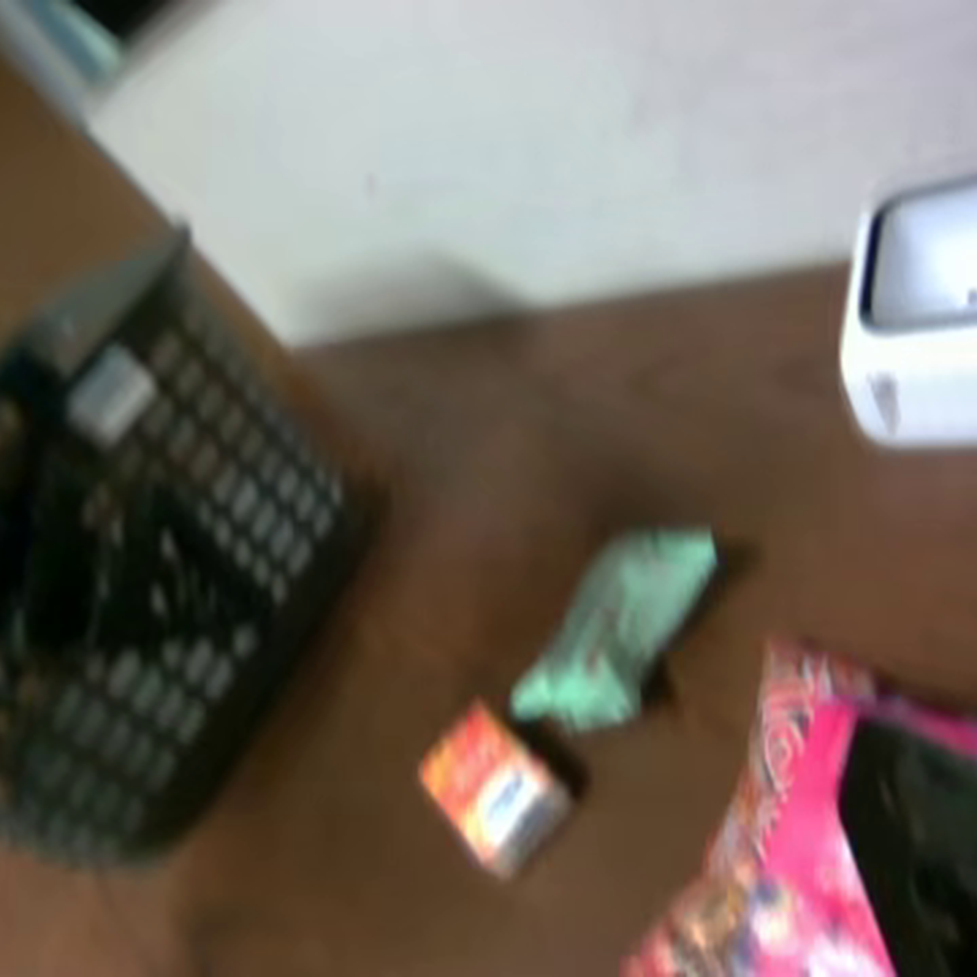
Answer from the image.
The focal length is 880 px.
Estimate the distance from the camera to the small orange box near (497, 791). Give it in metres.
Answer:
0.438
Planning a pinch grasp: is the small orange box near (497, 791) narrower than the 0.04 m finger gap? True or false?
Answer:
False.
